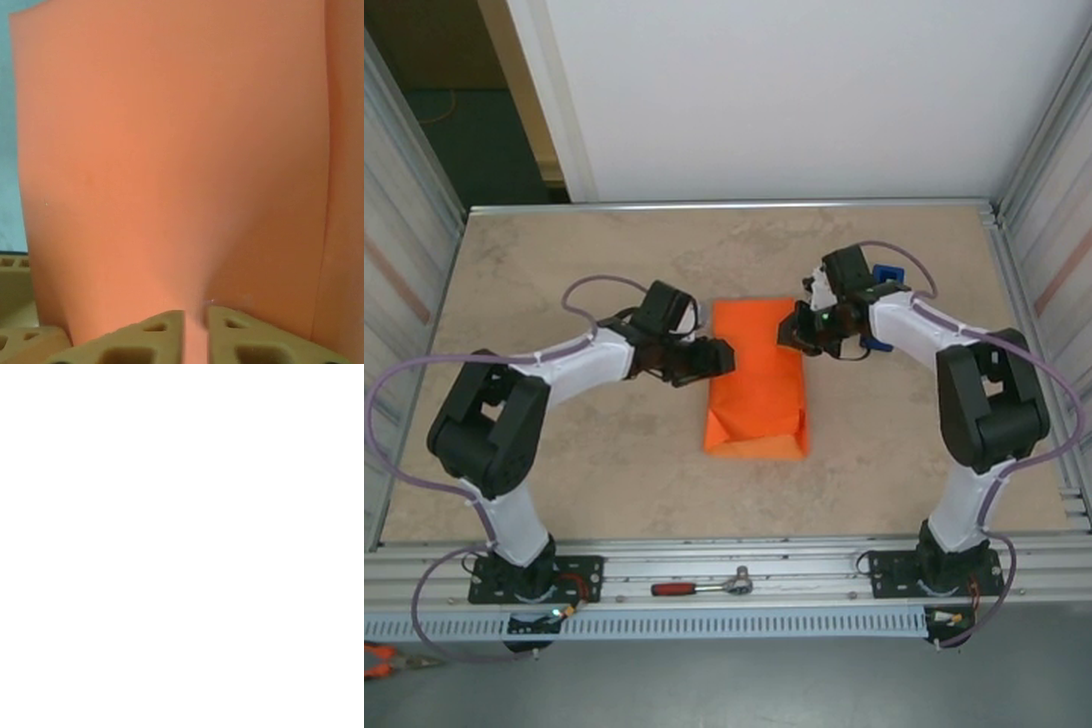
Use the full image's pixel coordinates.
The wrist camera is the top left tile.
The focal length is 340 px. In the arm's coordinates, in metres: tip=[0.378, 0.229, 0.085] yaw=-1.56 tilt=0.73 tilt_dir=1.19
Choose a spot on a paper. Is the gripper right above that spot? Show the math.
Paper: pixel (181, 168)
Going straight down, the gripper lands at: (213, 313)
Offset right in the picture: about -0.014 m
Offset up in the picture: about 0.041 m
Picture right, in the arm's axes = (cos(yaw), sin(yaw)) = (cos(-1.56), sin(-1.56)) = (0.011, -1.000)
Picture up, in the arm's axes = (-sin(yaw), cos(yaw)) = (1.000, 0.011)
Move = offset right * picture right + offset up * picture up = -0.014 * (0.011, -1.000) + 0.041 * (1.000, 0.011) = (0.041, 0.014) m
Target = tip + move = (0.378, 0.229) + (0.041, 0.014) = (0.419, 0.243) m
Distance to move = sqrt(0.041^2 + 0.014^2) = 0.043 m
Lined up (within 0.02 m)? 0.043 >= 0.02, so no
